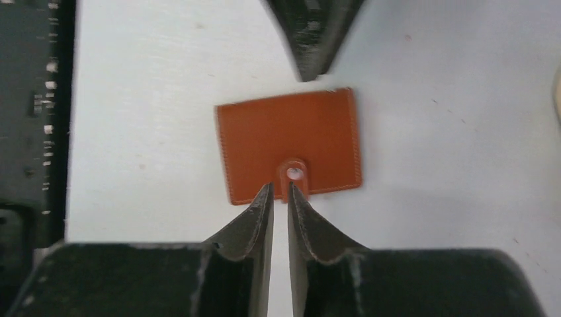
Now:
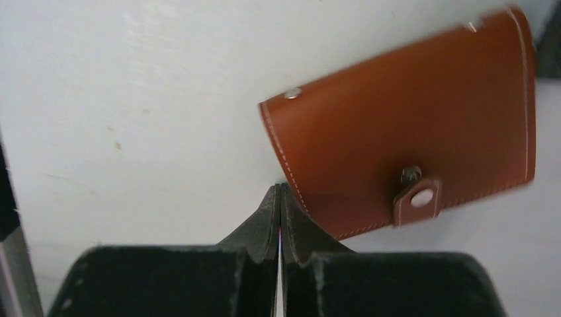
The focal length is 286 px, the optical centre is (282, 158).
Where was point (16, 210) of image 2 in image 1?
[64, 220]
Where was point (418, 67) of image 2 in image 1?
[306, 106]
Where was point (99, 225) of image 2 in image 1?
[120, 228]
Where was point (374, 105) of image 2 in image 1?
[287, 127]
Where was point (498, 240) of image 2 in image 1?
[397, 220]
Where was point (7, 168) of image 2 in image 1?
[68, 187]
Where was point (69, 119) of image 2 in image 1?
[115, 151]
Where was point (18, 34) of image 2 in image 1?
[97, 105]
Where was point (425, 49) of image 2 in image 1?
[308, 97]
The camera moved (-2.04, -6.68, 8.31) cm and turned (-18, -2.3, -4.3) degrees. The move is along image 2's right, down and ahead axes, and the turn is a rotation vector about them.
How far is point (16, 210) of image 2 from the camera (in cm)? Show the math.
In image 1: (64, 220)
Lens distortion: small
With the camera's turn undone = (64, 220) rotated by (18, 2.3, 4.3) degrees = (83, 113)
Shift in y = 113 − 210 = -97 px
Pixels from centre = 113 − 158 = -45 px
Depth = (focal length × move down − pixels from centre × move ahead) ÷ shift = (286 × (-6.68) − (-45) × 8.31) ÷ (-97) = (-1910.48 − (-373.95)) ÷ (-97) = -1536.53 ÷ (-97) = 15.8 cm
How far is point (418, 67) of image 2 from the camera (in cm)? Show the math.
In image 1: (306, 106)
Lens distortion: small
With the camera's turn undone = (306, 106) rotated by (18, 2.3, 4.3) degrees = (329, 6)
Shift in x = 329 − 418 = -89 px
Pixels from centre = 329 − 282 = 47 px
Depth = (focal length × move right − pixels from centre × move ahead) ÷ shift = (286 × (-2.04) − 47 × 8.31) ÷ (-89) = (-583.44 − 390.57) ÷ (-89) = -974.01 ÷ (-89) = 10.9 cm
